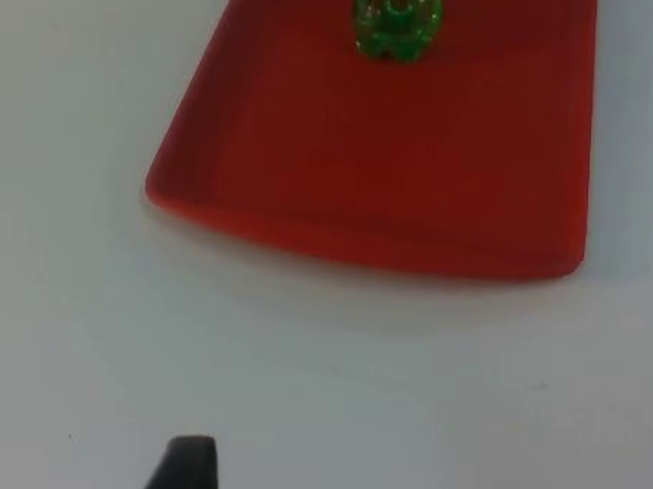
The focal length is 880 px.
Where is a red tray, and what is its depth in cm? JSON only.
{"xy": [438, 165], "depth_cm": 54.4}
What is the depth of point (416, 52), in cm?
60.6
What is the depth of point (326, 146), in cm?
55.8
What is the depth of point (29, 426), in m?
0.442
